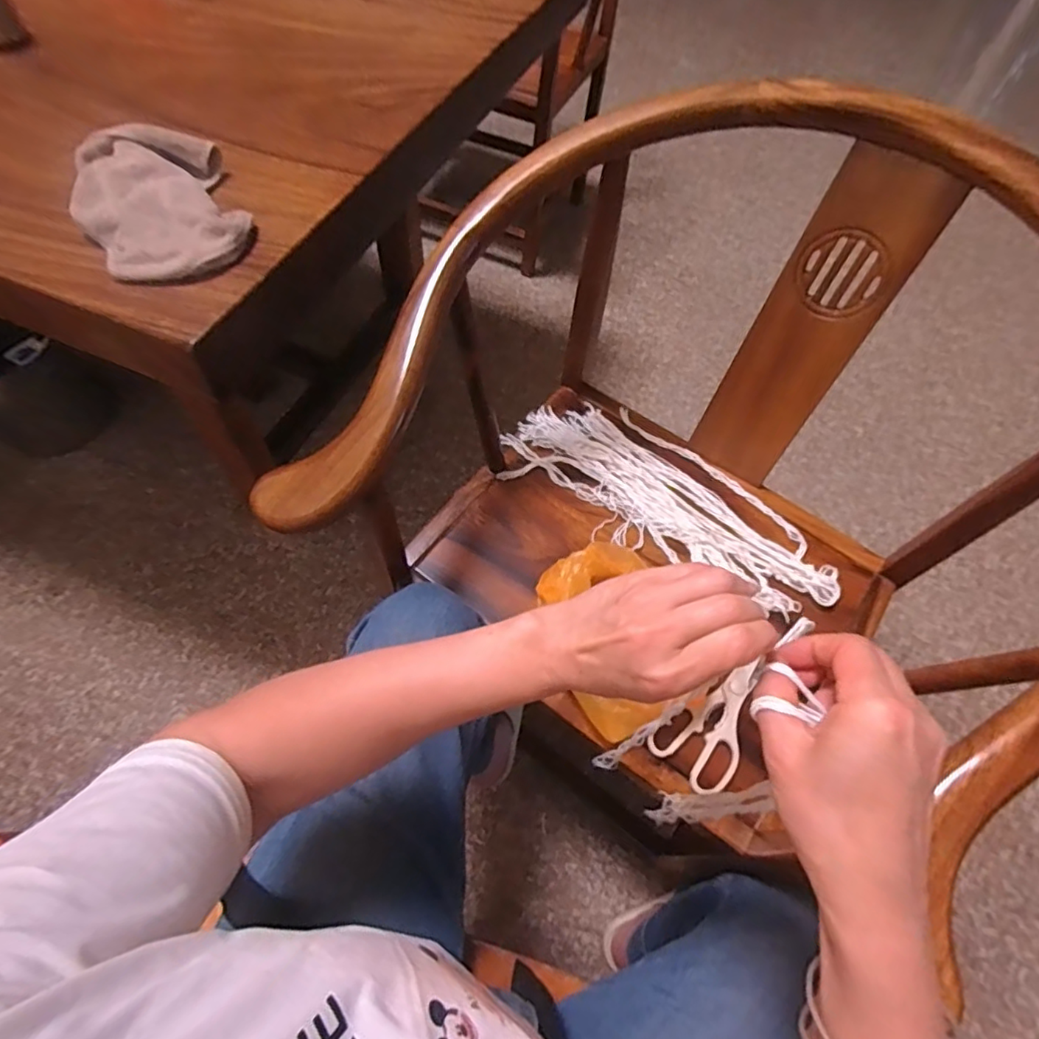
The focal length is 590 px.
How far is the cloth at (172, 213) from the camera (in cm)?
50.2
